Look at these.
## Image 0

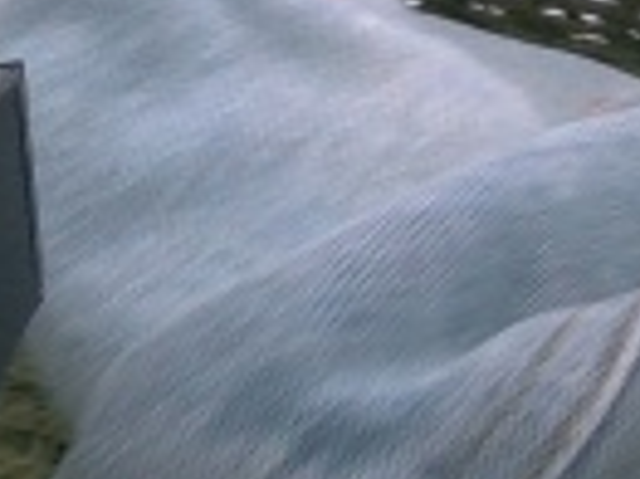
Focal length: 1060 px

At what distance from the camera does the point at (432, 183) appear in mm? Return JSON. {"answer_mm": 126}
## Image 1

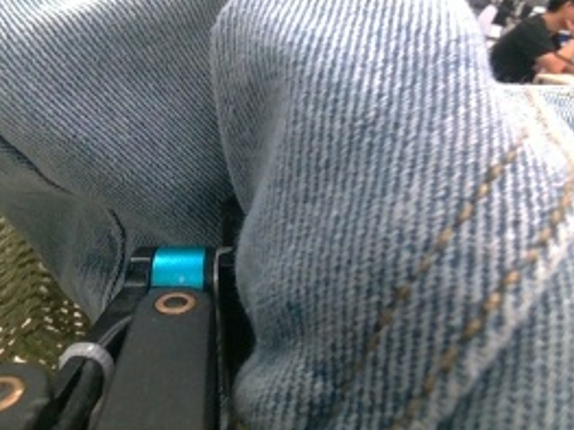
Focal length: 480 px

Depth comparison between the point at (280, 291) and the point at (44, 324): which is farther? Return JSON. {"answer": "point at (44, 324)"}
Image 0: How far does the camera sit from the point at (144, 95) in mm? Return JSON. {"answer_mm": 141}
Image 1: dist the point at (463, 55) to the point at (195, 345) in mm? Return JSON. {"answer_mm": 58}
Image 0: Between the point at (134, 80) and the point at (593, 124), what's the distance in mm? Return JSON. {"answer_mm": 62}
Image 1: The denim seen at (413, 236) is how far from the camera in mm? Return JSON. {"answer_mm": 62}
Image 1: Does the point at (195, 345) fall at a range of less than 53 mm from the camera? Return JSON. {"answer": false}
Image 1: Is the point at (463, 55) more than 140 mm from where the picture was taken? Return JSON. {"answer": false}
